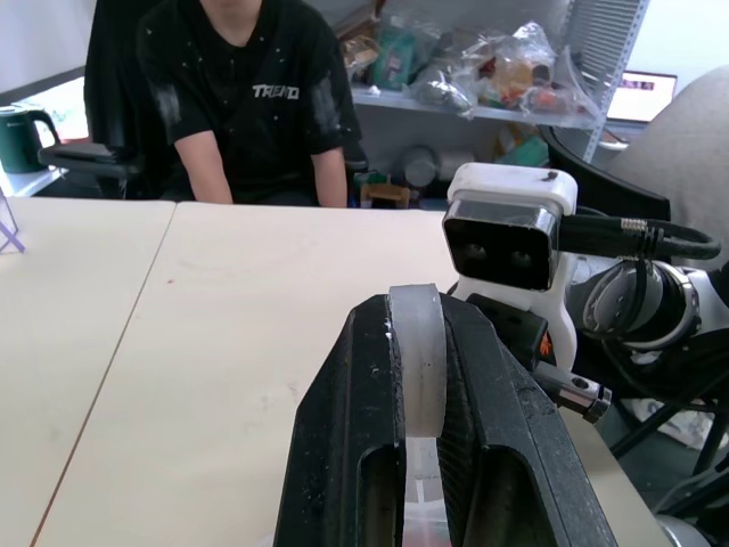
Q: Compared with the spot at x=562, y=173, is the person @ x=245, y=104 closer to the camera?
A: no
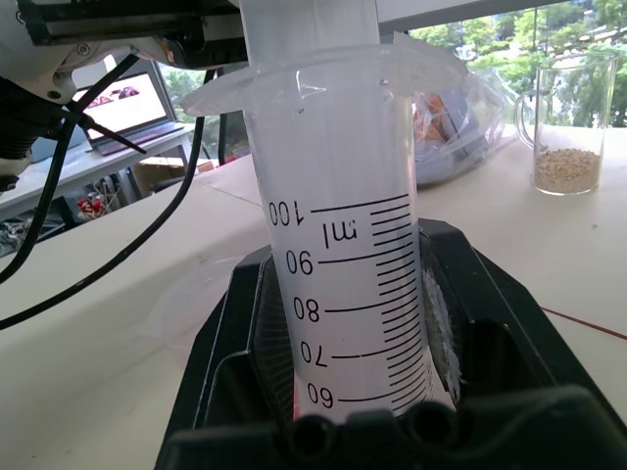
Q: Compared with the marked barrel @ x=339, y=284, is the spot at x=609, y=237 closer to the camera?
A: no
